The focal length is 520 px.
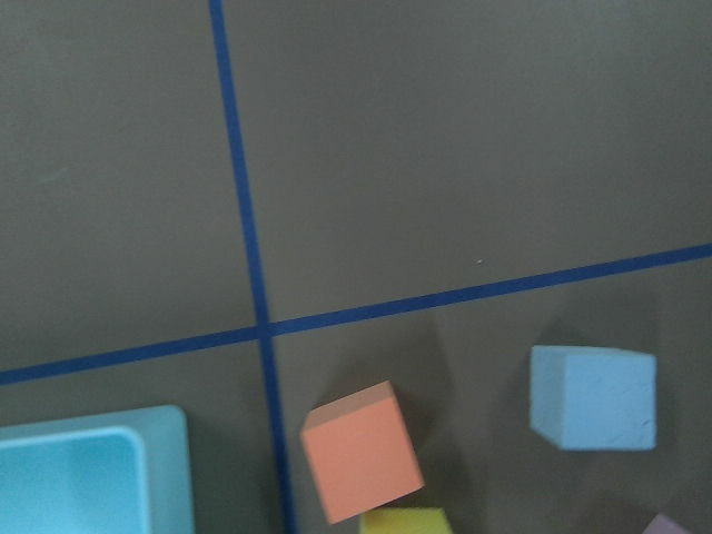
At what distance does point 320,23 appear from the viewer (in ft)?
1.305

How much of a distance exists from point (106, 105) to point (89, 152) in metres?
0.039

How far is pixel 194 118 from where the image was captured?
39.3cm

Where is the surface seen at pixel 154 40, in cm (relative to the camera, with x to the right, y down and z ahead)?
(-15.4, -17.5, 39.4)

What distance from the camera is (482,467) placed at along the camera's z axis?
0.387 m

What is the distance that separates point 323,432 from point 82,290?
0.692 ft

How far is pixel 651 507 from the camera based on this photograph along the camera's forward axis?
15.30 inches

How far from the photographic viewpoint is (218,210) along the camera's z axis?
1.280 feet

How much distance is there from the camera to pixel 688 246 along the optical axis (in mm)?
397

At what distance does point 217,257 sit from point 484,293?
204 millimetres

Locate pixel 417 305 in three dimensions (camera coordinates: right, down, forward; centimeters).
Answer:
(4.7, 2.7, 39.0)

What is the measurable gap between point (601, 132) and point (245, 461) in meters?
0.368

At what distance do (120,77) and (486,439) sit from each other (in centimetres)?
39.0

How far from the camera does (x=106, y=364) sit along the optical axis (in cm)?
38.4

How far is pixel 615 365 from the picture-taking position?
1.090ft

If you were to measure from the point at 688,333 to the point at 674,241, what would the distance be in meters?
0.071

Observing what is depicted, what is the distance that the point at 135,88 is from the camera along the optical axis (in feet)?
1.288

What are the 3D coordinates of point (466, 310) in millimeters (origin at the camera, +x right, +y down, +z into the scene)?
(84, 32, 391)
